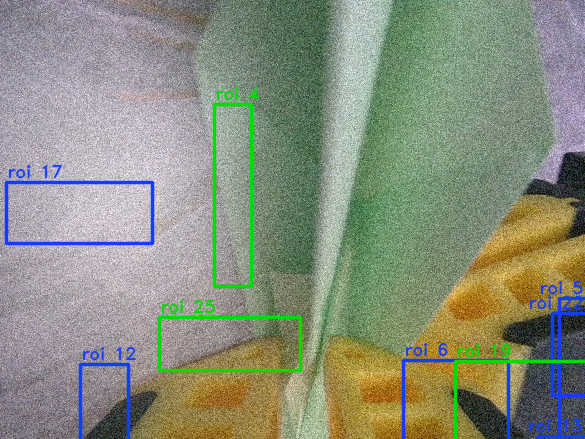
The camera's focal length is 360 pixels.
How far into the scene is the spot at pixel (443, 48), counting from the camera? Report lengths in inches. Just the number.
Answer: 2.4
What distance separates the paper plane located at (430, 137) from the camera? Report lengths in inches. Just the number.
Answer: 2.5
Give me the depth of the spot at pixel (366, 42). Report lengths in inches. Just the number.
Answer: 2.4
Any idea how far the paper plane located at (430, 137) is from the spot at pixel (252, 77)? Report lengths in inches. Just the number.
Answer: 1.3
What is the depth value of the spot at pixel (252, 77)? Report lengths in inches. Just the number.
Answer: 2.4
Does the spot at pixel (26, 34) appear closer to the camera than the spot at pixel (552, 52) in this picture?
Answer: Yes
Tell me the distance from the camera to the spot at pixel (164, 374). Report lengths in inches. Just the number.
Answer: 2.8
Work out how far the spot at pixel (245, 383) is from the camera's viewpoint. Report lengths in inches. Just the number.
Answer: 2.7
